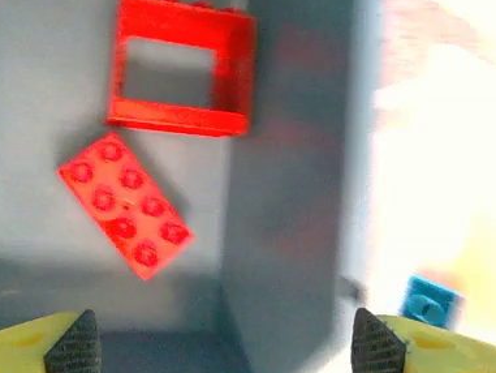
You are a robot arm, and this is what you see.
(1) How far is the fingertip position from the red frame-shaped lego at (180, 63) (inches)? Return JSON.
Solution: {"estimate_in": 7.6}
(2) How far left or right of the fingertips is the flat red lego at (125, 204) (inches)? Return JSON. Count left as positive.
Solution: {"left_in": 1.9}
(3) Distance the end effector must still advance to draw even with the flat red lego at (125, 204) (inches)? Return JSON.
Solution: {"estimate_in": 5.1}
